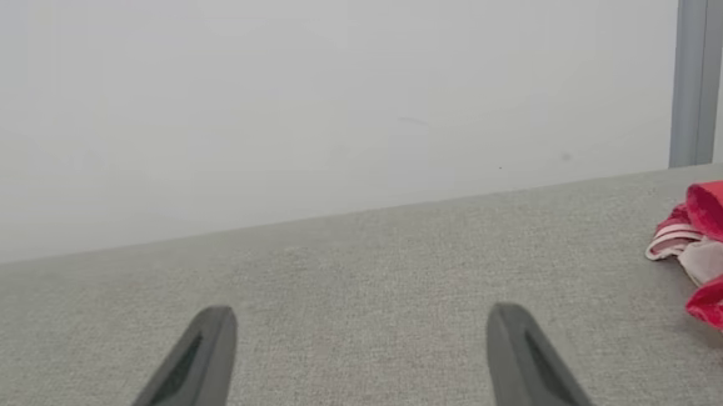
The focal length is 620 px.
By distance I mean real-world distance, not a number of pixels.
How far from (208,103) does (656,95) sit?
43.9cm

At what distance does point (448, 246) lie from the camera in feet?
1.277

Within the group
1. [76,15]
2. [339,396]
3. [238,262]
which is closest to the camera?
[339,396]

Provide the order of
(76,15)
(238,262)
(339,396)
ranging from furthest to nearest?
(76,15), (238,262), (339,396)

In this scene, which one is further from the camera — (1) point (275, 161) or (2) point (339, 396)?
(1) point (275, 161)

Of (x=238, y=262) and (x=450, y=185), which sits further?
(x=450, y=185)

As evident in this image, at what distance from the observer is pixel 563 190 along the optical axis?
0.443 meters

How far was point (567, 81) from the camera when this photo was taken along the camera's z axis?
600 millimetres

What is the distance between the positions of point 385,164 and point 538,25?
7.71 inches

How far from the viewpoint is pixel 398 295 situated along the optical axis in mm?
347

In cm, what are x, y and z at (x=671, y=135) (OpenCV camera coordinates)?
(30.8, -6.7, 62.1)

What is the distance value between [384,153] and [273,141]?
0.114m

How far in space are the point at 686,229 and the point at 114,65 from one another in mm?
518

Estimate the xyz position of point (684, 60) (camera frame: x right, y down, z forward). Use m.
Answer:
(0.306, -0.135, 0.590)

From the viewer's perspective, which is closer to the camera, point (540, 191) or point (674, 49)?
point (540, 191)

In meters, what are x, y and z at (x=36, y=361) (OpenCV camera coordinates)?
(-0.190, 0.094, 0.353)

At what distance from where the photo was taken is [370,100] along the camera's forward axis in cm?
61.1

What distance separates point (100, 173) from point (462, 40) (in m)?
0.396

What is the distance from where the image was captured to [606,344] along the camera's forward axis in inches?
11.31

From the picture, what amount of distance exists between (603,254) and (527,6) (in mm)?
301

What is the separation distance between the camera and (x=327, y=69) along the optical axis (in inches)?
23.57

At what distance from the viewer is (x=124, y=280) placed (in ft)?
1.403

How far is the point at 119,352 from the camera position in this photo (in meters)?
0.343
